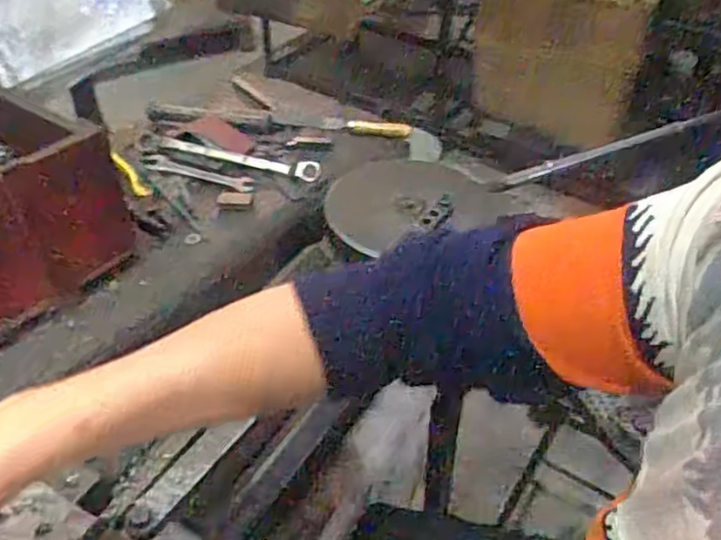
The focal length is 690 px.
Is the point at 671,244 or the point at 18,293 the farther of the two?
the point at 18,293

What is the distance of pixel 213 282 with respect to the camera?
780 mm

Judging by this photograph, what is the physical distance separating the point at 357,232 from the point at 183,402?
400mm

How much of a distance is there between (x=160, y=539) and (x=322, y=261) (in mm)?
324

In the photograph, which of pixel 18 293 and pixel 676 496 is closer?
pixel 676 496

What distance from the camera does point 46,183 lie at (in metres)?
0.765

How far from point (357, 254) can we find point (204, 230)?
19.9 centimetres

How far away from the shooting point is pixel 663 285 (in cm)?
28.7

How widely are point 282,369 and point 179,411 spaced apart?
0.058 meters

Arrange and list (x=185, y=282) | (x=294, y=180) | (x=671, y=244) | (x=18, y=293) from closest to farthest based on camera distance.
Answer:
(x=671, y=244) → (x=18, y=293) → (x=185, y=282) → (x=294, y=180)

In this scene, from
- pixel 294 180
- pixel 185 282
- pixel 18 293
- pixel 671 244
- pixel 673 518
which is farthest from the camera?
pixel 294 180

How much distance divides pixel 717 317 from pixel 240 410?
237mm

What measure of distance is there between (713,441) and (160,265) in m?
0.632

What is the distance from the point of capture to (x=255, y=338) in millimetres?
376

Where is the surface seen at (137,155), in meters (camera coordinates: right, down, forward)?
(-0.293, -0.151, 0.912)

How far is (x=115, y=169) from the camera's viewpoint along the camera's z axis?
0.858 meters

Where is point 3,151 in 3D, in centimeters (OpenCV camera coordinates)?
(-38.6, -12.8, 75.8)

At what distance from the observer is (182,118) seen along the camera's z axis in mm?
942

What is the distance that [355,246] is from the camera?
2.382 ft

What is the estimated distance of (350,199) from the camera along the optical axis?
2.500 ft

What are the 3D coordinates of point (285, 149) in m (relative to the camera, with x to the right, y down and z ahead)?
(-0.099, -0.159, 0.911)

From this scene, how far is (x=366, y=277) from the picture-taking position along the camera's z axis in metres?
0.718

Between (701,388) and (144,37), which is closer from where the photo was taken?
(701,388)
